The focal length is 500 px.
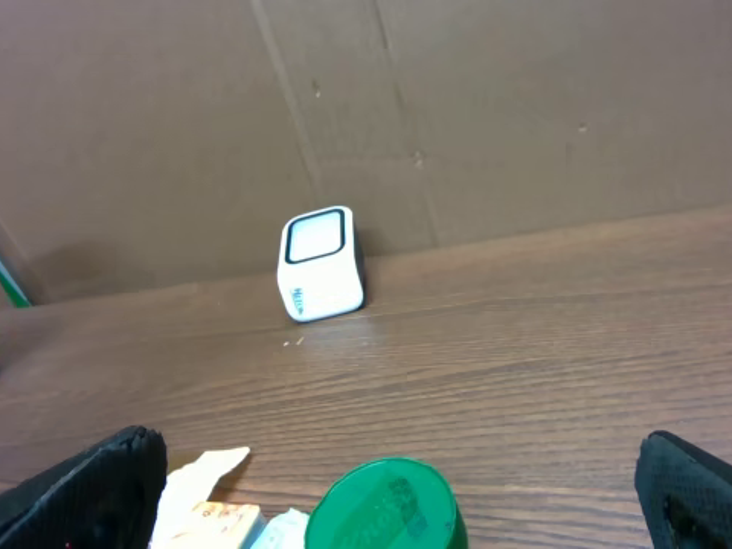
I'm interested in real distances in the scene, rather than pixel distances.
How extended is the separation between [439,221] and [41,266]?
74.4cm

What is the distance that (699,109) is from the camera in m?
0.48

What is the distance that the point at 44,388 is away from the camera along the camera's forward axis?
619 millimetres

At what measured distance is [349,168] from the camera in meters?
0.64

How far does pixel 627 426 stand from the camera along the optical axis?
0.31 metres

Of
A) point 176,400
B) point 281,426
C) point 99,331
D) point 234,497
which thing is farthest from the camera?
point 99,331

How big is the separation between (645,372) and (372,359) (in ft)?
0.76

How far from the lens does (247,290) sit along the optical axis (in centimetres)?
71.0

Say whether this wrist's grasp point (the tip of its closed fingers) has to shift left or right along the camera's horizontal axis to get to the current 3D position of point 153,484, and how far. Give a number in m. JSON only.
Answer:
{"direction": "left", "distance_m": 0.046}

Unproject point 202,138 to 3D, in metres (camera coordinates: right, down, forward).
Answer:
(-0.222, -0.186, 0.690)

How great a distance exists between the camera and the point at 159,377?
1.834 feet

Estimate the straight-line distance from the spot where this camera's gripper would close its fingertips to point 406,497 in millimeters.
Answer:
133

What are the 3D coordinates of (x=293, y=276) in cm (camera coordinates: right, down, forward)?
(-7.7, 0.2, 54.6)

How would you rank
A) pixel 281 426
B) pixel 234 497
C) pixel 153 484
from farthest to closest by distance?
pixel 281 426 > pixel 234 497 > pixel 153 484

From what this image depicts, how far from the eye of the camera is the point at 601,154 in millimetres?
532

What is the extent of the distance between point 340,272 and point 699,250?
0.36 meters

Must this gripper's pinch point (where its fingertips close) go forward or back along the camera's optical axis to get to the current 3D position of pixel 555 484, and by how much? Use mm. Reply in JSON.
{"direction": "forward", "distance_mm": 192}

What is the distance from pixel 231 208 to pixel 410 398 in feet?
1.48

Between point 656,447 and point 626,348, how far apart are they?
323 millimetres

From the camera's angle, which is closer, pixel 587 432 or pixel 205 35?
pixel 587 432

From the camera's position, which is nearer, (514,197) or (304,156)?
(514,197)

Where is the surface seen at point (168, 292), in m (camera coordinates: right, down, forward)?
(-0.308, 0.027, 0.802)

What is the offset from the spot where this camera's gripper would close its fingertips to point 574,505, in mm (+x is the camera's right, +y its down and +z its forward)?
(111, 97, 177)

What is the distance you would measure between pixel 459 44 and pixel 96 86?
50.5 centimetres

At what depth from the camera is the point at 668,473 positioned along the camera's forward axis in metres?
0.08

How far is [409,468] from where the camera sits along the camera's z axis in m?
0.23

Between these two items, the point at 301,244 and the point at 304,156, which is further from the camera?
the point at 304,156
